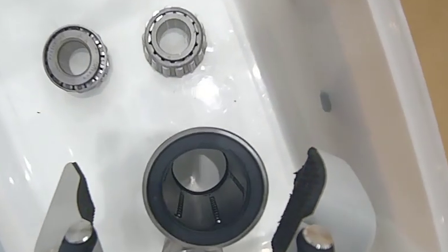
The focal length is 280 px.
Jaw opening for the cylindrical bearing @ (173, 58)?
roughly 3.6 cm
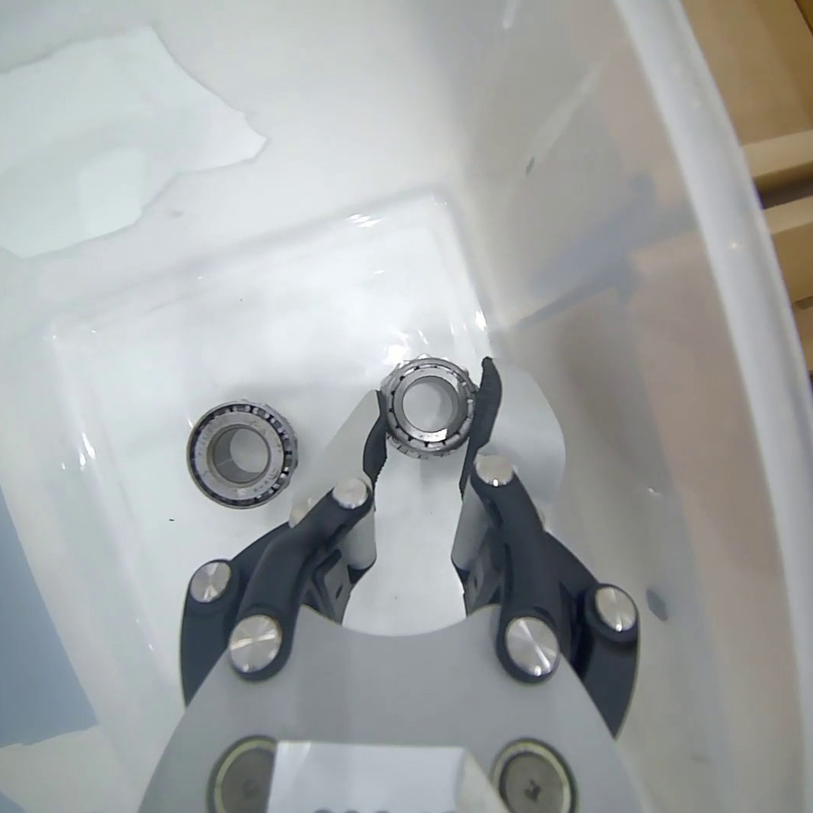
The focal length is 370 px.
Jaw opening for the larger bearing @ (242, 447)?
roughly 3.8 cm
